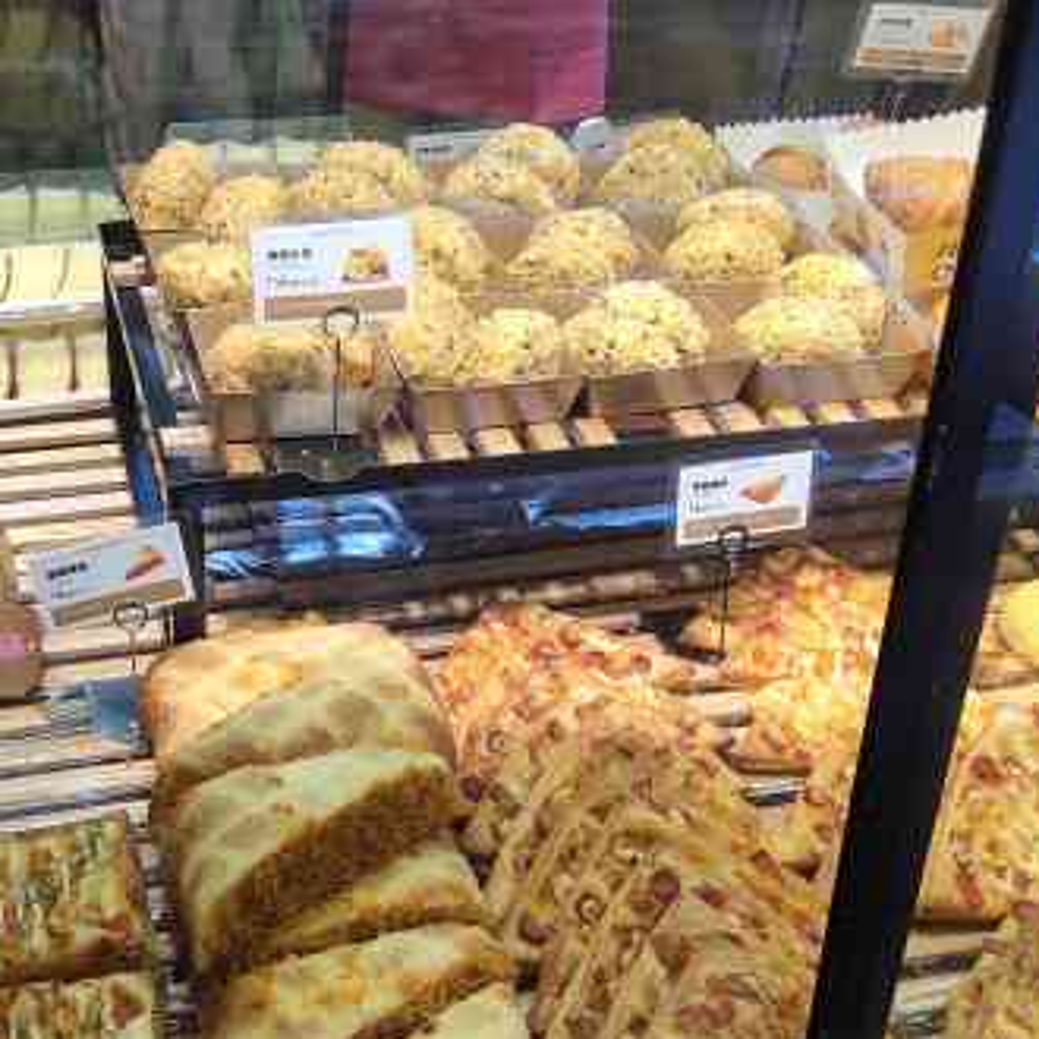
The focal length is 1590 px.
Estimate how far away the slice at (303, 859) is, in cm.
87.9
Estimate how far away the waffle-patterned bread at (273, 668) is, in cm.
95.6
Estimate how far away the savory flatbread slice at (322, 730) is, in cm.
91.7
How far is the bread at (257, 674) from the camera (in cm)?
95.6
